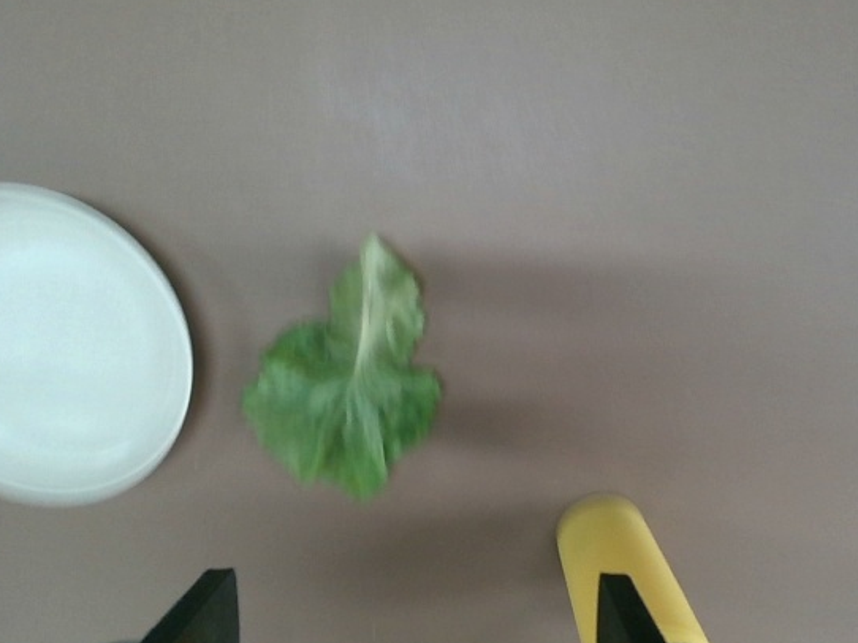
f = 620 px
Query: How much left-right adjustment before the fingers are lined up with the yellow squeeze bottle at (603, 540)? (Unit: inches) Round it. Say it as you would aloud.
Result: Four inches to the right.
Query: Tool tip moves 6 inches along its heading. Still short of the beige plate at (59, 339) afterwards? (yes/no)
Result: Yes.
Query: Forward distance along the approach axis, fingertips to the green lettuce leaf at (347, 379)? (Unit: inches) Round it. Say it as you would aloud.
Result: Nine inches.
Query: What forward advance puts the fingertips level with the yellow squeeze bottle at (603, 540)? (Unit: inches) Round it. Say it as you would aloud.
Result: Eight inches.
